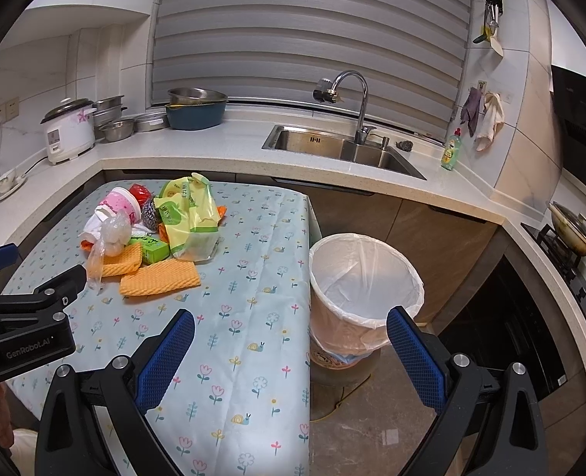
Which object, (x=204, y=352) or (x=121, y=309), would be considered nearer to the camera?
(x=204, y=352)

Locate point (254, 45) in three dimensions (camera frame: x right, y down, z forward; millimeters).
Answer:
(-179, -916, 848)

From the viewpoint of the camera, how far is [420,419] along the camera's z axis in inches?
28.84

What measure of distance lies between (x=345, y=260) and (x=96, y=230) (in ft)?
1.782

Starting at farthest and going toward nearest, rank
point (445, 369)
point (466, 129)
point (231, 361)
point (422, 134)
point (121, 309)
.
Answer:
point (422, 134) → point (466, 129) → point (121, 309) → point (231, 361) → point (445, 369)

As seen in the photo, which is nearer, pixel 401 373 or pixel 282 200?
pixel 282 200

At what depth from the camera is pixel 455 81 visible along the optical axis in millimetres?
858

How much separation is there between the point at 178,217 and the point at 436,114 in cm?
132.7

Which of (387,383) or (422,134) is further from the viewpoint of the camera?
(422,134)

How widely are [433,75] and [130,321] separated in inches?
58.87

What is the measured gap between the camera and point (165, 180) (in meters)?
0.628

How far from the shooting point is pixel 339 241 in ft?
1.737

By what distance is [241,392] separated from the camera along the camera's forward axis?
0.226 metres

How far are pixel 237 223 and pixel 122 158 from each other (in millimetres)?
496

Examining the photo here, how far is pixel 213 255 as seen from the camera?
1.310ft

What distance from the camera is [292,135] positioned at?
3.345 ft

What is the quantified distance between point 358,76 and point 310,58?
29.7cm

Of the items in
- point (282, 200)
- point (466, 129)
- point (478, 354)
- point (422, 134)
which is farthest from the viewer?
point (422, 134)

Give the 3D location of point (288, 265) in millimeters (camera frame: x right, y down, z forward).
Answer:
(-7, 46, 404)

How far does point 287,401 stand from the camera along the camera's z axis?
223mm

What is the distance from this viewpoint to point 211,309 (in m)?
0.312

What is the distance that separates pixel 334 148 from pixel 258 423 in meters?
1.071

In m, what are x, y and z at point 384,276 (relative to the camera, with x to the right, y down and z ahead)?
(0.222, 0.093, 0.545)
